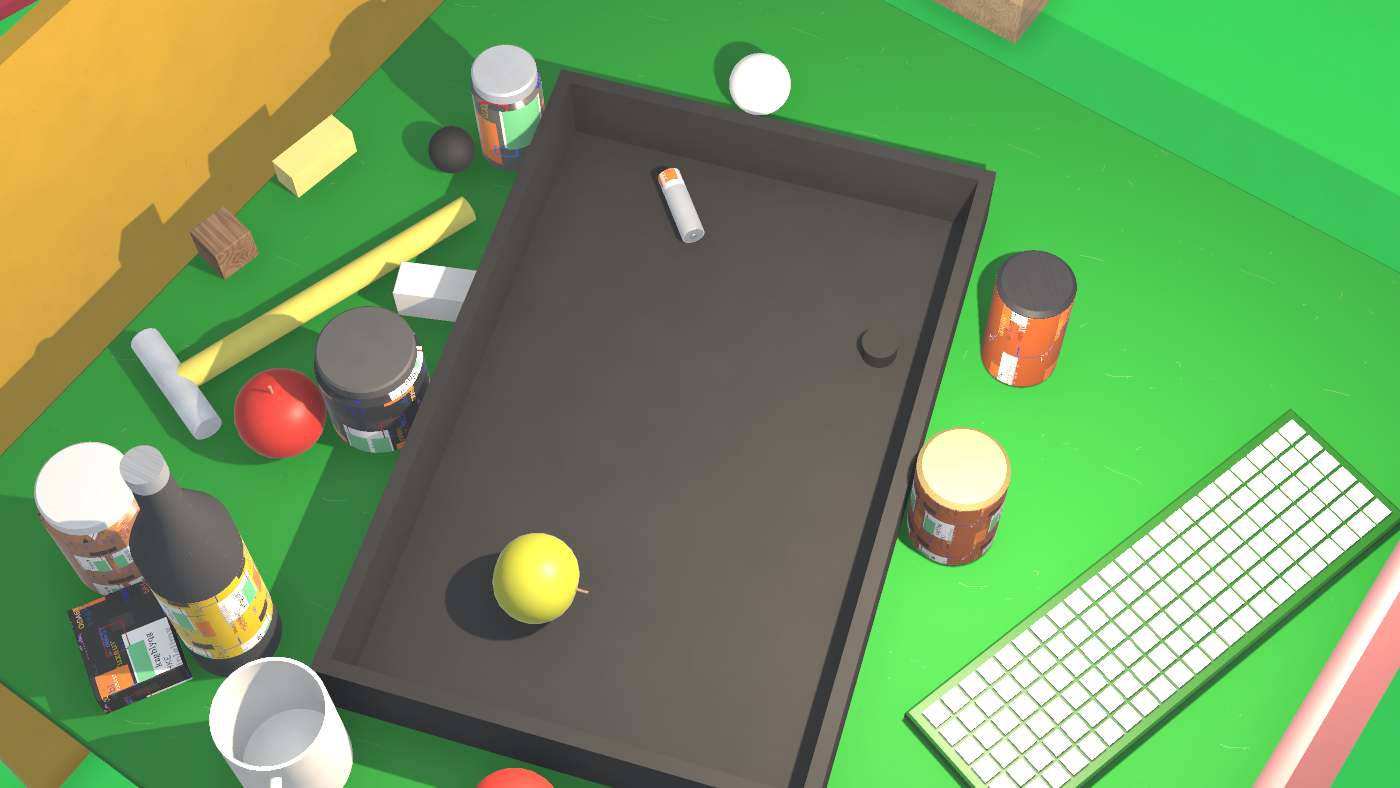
Along the viewing direction, how far away is the hammer at x=283, y=319? Answer in a sentence.
In camera coordinates, the hammer at x=283, y=319 has a depth of 1.77 m.
Camera distance of the jar at x=90, y=514? Answer in a sentence.
Measured from the camera, the jar at x=90, y=514 is 1.56 m away.
Is the camera more than 4 m away from point x=809, y=193?
No.
Estimate the real-world distance between the hammer at x=283, y=319 and the ball at x=759, y=84. Answer in a sentence.
The direct distance between the hammer at x=283, y=319 and the ball at x=759, y=84 works out to 0.48 m.
Depth of the ball at x=759, y=84 from the viewer? Answer in a sentence.
The distance from the camera to the ball at x=759, y=84 is 1.85 m.
Taking 2 m as the threshold, is point x=1123, y=562 beyond it from the camera?
No.
Depth to point x=144, y=329, please. Answer in a sentence.
Along the camera's viewing axis, point x=144, y=329 is 1.79 m out.
How much distance separates the camera from point x=978, y=382? Answer in a sentence.
In camera coordinates, point x=978, y=382 has a depth of 1.76 m.
